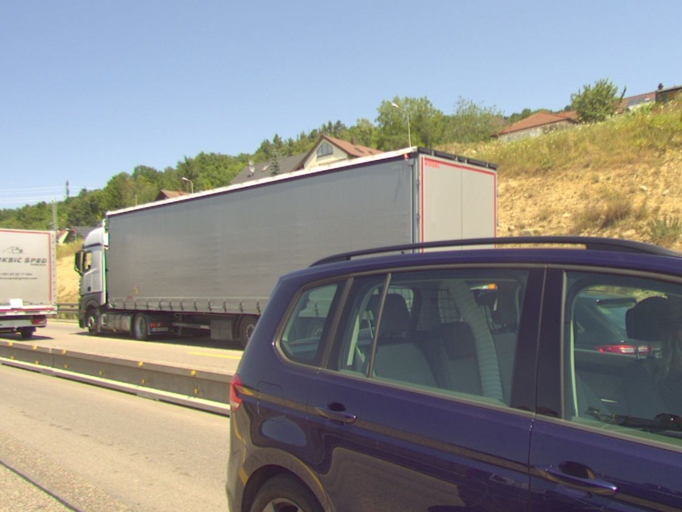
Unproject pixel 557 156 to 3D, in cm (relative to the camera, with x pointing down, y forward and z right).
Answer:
(-447, 2742, 1001)

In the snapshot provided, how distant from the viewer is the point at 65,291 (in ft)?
68.1

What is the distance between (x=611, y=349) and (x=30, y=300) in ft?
66.0

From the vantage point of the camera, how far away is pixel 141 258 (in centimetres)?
1925

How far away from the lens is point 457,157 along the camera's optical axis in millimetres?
11017

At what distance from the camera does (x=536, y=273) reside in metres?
2.28

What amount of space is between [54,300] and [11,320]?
10.1 ft

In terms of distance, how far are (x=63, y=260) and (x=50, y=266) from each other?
17.5 inches

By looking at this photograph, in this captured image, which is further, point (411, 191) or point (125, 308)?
point (125, 308)

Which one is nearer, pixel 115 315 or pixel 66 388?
pixel 66 388

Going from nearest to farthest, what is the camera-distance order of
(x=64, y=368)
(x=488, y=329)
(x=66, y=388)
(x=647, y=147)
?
(x=488, y=329) → (x=66, y=388) → (x=64, y=368) → (x=647, y=147)

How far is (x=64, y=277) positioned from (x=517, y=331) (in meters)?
19.9

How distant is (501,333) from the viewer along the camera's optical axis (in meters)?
3.13

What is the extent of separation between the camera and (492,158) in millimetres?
11606

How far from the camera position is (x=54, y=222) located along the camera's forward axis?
20476mm

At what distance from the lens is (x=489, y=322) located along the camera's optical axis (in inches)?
124

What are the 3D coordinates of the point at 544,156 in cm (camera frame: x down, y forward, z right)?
(-429, 2660, 912)

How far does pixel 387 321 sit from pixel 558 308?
7.65 ft

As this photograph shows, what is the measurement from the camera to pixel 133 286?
19.7 metres

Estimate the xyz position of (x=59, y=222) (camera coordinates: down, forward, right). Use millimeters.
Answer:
(-968, 20512, -8551)

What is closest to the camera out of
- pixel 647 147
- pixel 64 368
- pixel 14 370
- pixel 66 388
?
pixel 66 388

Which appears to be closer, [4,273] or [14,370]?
[14,370]

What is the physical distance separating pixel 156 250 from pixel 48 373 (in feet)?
23.8
